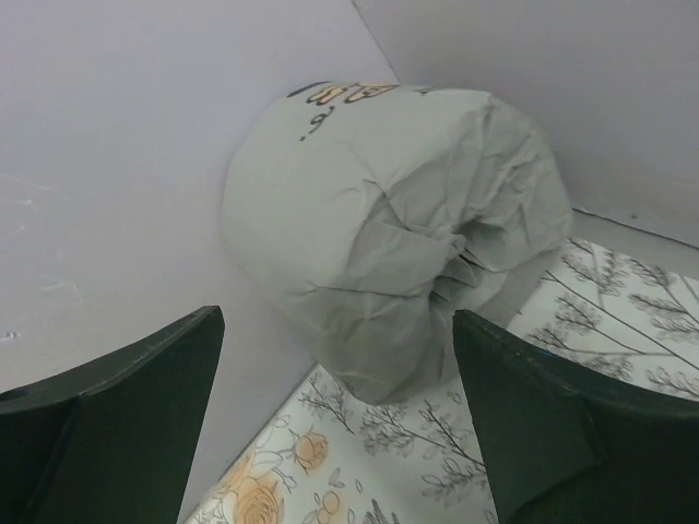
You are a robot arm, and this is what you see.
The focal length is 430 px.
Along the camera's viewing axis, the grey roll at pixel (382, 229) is 121 mm out.
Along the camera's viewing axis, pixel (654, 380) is 142 mm out.
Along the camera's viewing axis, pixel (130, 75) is 169 mm out.
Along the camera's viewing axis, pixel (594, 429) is 67 mm out.
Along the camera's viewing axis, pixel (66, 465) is 66 mm out.
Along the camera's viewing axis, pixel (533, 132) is 136 mm out.
